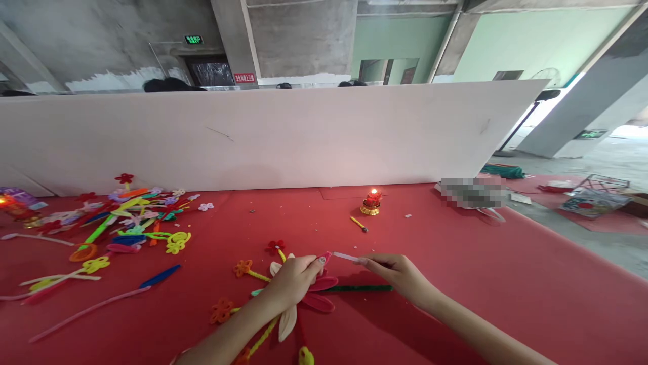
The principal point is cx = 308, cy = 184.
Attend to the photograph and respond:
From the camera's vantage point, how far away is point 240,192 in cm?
61.9

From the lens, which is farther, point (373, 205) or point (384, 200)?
point (384, 200)

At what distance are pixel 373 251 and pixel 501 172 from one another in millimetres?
2759

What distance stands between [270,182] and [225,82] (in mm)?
3878

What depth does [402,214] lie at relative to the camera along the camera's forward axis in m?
0.476

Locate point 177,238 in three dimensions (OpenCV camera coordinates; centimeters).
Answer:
(-32.9, 18.1, 41.2)

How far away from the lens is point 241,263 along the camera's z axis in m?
0.342

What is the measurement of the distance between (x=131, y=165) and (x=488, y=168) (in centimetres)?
336.5

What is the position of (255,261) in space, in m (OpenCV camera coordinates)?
(-0.116, 0.220, 0.356)

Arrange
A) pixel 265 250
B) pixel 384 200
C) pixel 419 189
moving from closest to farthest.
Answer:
pixel 265 250 → pixel 384 200 → pixel 419 189

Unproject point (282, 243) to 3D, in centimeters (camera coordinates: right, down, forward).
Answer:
(-6.3, 18.5, 38.9)

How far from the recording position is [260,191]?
24.46 inches

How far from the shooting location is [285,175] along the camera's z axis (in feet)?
2.036

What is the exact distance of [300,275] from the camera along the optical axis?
0.802 feet

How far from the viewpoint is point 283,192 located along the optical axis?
0.613m

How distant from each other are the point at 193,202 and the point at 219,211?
0.121m

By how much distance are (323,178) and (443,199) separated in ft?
1.328

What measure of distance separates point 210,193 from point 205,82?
4059 millimetres

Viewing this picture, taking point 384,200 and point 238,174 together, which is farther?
point 238,174

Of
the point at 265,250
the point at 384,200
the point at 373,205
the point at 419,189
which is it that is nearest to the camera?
the point at 265,250

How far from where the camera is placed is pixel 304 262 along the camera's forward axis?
26.9 cm

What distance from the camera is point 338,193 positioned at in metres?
0.587

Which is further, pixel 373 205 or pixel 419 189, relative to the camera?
pixel 419 189
